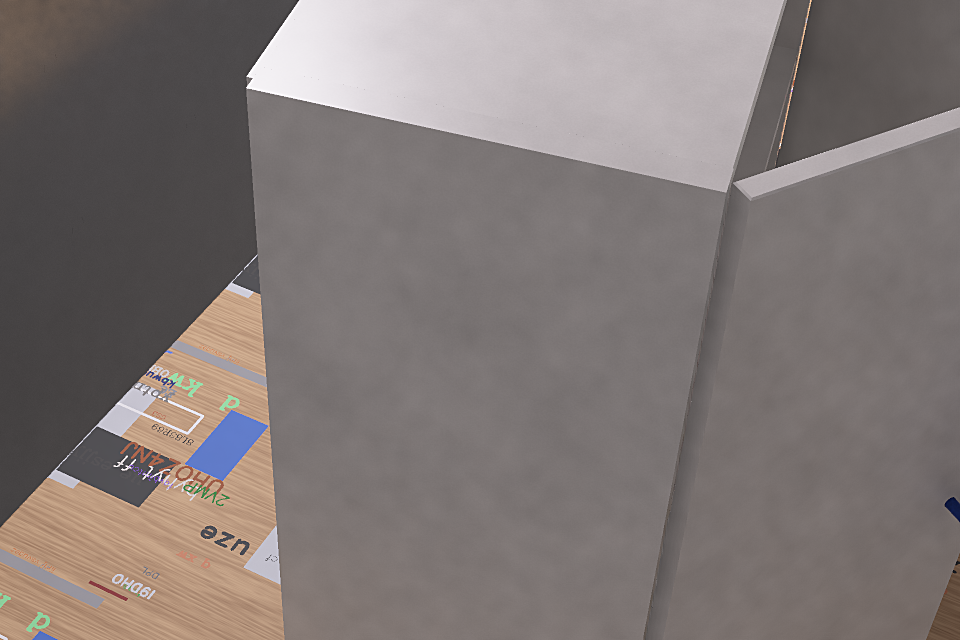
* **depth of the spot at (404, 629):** 101.9 cm
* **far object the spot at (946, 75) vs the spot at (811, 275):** The spot at (946, 75)
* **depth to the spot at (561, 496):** 89.2 cm
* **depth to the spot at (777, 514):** 91.9 cm
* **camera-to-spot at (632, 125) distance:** 75.6 cm
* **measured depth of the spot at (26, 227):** 144.8 cm
